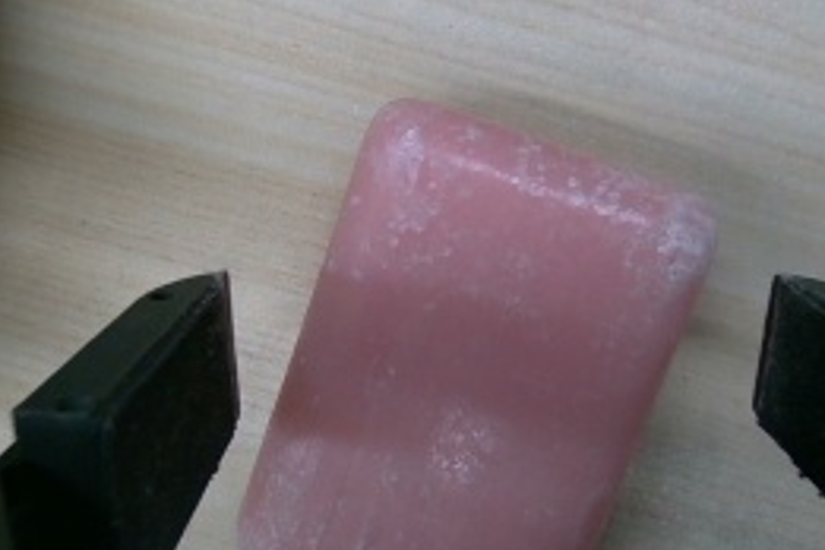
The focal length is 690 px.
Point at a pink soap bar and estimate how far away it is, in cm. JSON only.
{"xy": [516, 260], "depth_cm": 8.1}
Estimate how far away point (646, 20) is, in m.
0.118
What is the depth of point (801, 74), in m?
0.116
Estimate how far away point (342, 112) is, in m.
0.125
